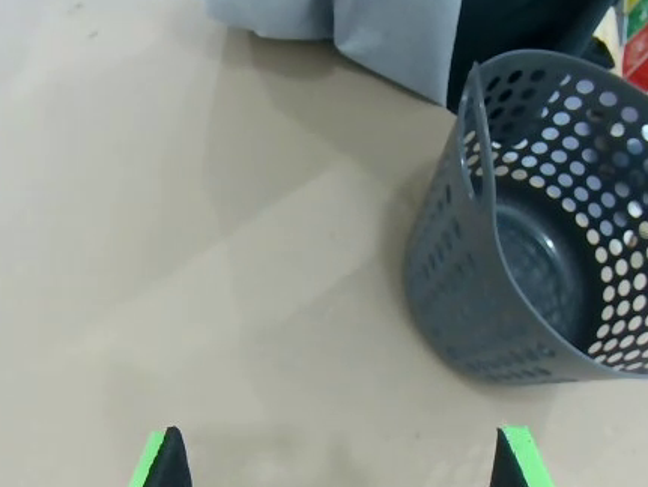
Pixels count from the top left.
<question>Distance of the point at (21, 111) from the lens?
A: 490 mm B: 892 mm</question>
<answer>A</answer>
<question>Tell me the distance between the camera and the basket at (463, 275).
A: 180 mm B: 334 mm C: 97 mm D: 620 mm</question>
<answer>B</answer>
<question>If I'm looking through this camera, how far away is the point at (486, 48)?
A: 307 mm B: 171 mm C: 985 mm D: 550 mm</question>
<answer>D</answer>
